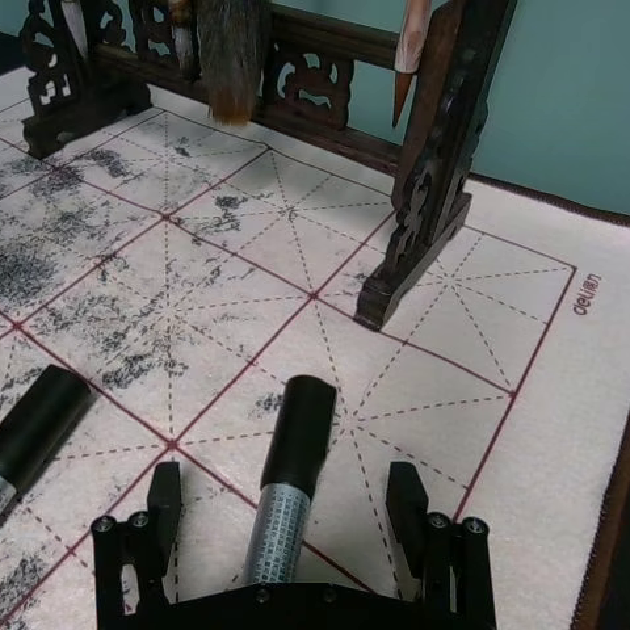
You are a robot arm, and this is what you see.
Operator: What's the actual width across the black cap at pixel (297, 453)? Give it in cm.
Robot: The black cap at pixel (297, 453) has a width of 2 centimetres.
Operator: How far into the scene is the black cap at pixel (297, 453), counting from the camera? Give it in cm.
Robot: Measured from the camera, the black cap at pixel (297, 453) is 18 centimetres away.
